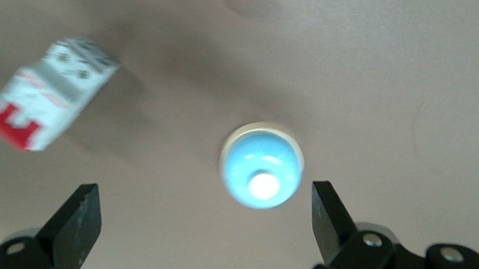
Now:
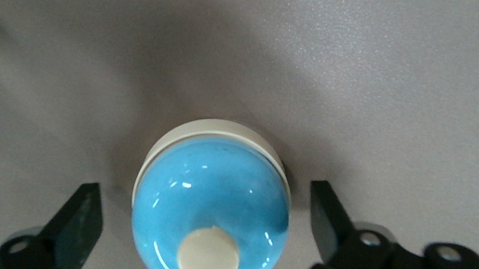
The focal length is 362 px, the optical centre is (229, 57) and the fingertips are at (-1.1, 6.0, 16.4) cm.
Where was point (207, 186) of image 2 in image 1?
[260, 155]
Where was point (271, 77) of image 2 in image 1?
[285, 98]
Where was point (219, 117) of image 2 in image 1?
[263, 120]
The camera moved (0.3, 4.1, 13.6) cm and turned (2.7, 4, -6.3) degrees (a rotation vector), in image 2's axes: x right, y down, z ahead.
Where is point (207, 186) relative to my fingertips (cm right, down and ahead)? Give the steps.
Same point in image 1: (260, 155)
Lens distortion: small, but the shift is too small to rely on once the turn is undone
Estimated depth: about 11.6 cm
Right of the camera = (x - centre x) * depth / focal length = (207 - 229) * 11.6 / 362 = -0.7 cm
Down from the camera = (y - centre y) * depth / focal length = (186 - 57) * 11.6 / 362 = 4.1 cm
Offset = (right, down, depth) - fingertips = (-0.7, 4.1, 11.6) - (-1.1, 6.0, 16.4) = (0.4, -1.9, -4.8) cm
Between the fingers? no
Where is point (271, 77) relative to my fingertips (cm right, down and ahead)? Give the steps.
Same point in image 1: (285, 98)
Lens distortion: small
Without the rotation = (285, 98) rotated by (-2.7, -4, 6.3) degrees = (254, 119)
Shift in y = 119 - 77 = 42 px
Pixels from centre = 119 - 57 = 62 px
Depth = (focal length * move down - pixels from centre * move ahead) / shift = (362 * 4.1 - 62 * 13.6) / 42 = (1484.2 - 843.2) / 42 = 641 / 42 = 15.3 cm
Right of the camera = (x - centre x) * depth / focal length = (271 - 229) * 15.3 / 362 = 1.8 cm
Down from the camera = (y - centre y) * depth / focal length = (77 - 57) * 15.3 / 362 = 0.8 cm
Offset = (right, down, depth) - fingertips = (1.8, 0.8, 15.3) - (-1.1, 6.0, 16.4) = (2.9, -5.2, -1.1) cm
Between the fingers? no
